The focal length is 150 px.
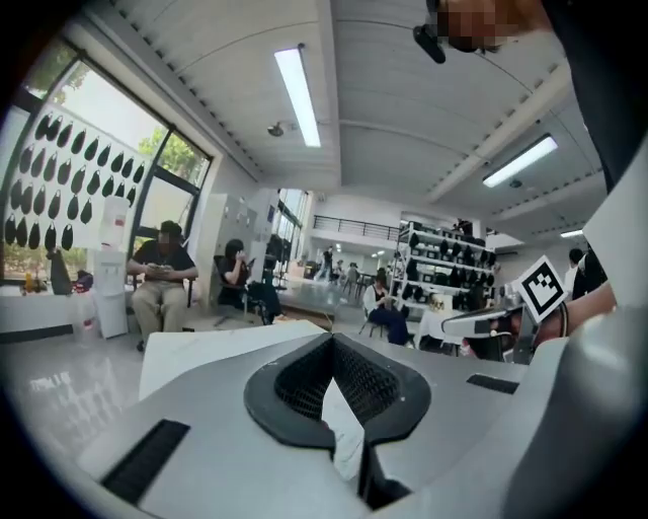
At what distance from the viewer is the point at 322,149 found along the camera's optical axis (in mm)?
2188

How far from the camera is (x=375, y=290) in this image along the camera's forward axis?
227.7 centimetres

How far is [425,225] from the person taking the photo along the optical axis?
252.1 cm

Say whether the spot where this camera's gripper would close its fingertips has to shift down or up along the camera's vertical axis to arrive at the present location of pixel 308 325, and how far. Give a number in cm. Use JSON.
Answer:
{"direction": "down", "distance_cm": 29.4}

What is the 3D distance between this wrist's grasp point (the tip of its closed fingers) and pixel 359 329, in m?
2.867

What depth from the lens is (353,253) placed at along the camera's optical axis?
4.703 m

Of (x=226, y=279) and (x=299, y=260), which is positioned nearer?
(x=226, y=279)

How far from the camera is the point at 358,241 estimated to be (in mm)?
4453

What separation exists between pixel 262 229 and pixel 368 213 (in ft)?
10.230

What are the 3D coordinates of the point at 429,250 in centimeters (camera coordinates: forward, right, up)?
(243.3, 179.5, 13.9)

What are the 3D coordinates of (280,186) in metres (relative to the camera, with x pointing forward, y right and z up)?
(3.128, -1.058, 1.615)

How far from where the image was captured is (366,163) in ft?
7.812

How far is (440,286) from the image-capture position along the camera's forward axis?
2256 mm

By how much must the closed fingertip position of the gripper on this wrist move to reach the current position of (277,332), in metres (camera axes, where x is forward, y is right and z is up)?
(0.500, -0.229, -0.270)

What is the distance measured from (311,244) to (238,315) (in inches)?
121.50

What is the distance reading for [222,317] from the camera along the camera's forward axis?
1.922 m

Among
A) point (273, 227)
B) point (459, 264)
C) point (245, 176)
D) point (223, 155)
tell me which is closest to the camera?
point (223, 155)

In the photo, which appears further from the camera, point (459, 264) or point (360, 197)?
point (360, 197)

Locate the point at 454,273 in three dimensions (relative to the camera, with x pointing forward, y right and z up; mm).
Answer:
(2224, 2180, -252)

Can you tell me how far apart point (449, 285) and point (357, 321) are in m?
1.873

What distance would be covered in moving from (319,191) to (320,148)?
1020mm

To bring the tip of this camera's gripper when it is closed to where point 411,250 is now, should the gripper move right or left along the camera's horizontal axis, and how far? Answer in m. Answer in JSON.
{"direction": "right", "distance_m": 1.390}

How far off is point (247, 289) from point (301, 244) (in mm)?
3074

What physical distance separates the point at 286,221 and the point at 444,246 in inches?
162.10

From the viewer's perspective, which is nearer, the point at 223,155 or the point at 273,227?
the point at 223,155

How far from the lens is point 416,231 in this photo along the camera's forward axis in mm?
2345

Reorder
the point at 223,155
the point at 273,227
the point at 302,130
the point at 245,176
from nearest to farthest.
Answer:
the point at 302,130, the point at 223,155, the point at 245,176, the point at 273,227
